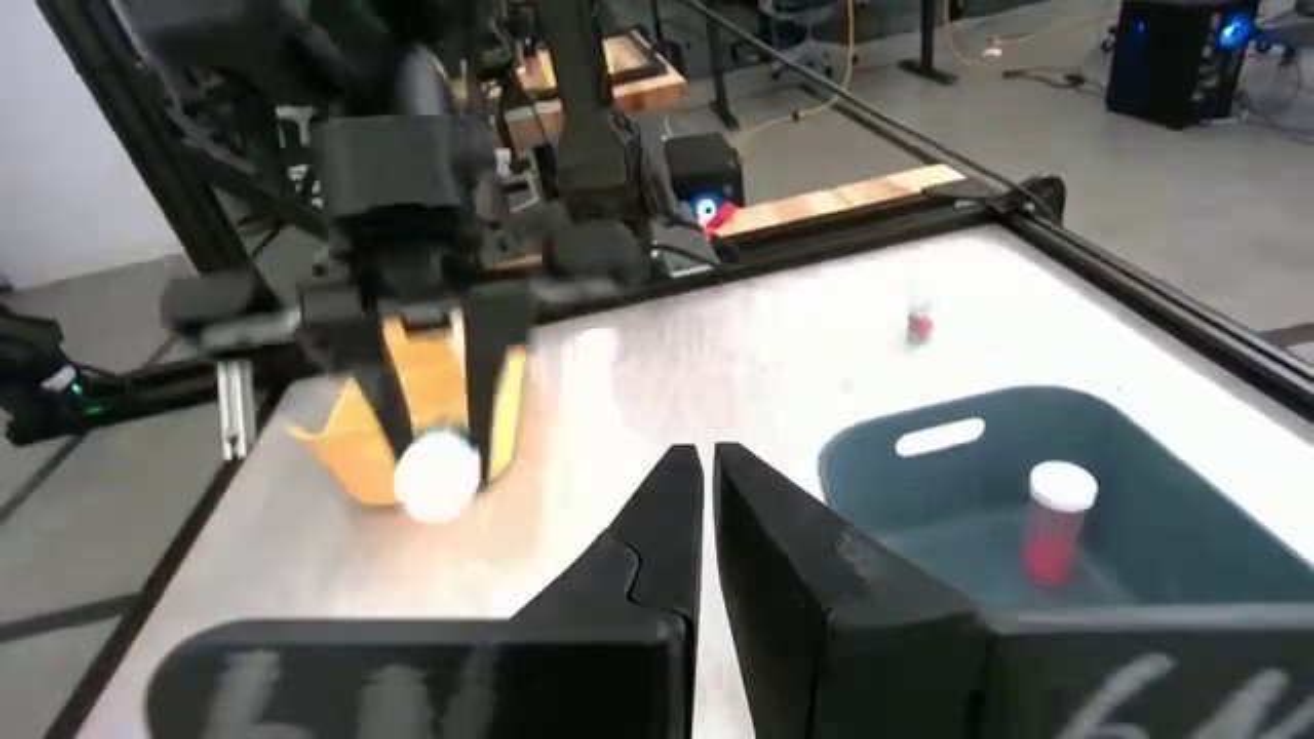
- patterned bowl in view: NO
- the blue bin at pixel [1150, 483] depth value: 29.3 cm
- pixel of the white cap: [434, 477]
- pixel of the yellow bin: [352, 452]
